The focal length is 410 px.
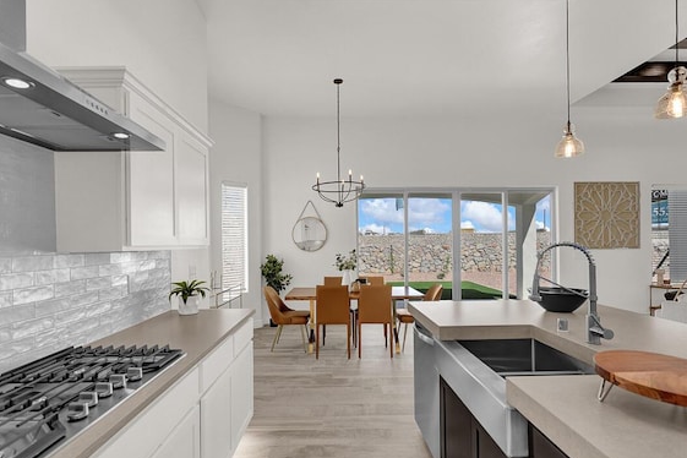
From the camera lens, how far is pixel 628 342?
1.61m

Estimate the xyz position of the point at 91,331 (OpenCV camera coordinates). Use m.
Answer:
(-1.21, 0.49, 1.99)

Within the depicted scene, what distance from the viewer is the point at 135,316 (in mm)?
2402

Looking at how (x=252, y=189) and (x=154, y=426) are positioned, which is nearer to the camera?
(x=154, y=426)

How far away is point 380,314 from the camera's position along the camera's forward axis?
4754mm

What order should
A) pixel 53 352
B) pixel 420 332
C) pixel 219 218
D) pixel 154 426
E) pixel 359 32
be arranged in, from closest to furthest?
1. pixel 154 426
2. pixel 53 352
3. pixel 420 332
4. pixel 359 32
5. pixel 219 218

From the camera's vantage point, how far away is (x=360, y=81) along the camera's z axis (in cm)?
522

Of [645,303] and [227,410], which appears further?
[645,303]

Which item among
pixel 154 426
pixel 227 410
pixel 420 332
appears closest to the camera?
pixel 154 426

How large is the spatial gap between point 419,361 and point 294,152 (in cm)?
473

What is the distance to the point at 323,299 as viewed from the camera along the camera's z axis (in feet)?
15.4

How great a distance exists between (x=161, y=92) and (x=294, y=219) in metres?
3.96

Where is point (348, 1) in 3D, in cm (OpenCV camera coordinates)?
(4, -188, 347)

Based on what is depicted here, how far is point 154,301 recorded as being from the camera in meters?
2.67

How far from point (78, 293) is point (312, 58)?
138 inches

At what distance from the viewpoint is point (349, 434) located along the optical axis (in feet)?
9.29

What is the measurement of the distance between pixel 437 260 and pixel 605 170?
3110 mm

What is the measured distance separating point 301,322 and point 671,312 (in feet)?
11.9

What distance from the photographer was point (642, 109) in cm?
665

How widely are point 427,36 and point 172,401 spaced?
388cm

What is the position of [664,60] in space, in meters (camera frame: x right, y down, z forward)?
(4.11, -2.15, 5.35)

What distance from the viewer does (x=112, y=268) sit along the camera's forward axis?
2.19 meters
